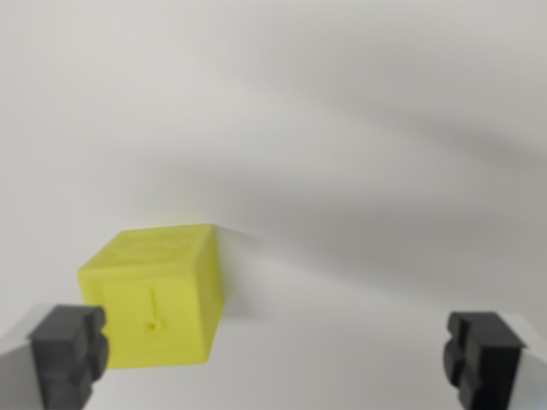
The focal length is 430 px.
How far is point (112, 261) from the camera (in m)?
0.211
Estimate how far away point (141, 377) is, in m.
0.279
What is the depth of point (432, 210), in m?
0.247
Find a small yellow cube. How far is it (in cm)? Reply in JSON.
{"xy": [155, 278], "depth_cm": 20.4}
